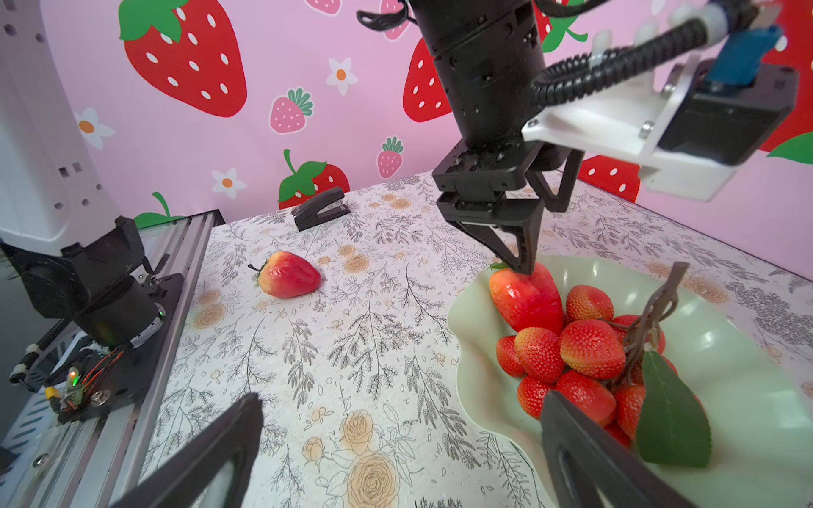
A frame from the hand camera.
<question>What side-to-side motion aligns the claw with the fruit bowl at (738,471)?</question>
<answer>Should be 20 cm right.</answer>
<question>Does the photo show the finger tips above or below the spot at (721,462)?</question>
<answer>The finger tips appear above the spot at (721,462) in the photo.</answer>
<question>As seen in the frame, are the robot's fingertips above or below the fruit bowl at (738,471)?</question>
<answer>In the frame, the robot's fingertips are above the fruit bowl at (738,471).</answer>
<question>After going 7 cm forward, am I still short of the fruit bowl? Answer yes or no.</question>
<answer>no</answer>
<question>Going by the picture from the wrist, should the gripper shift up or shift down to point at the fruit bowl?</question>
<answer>In the picture, down.</answer>
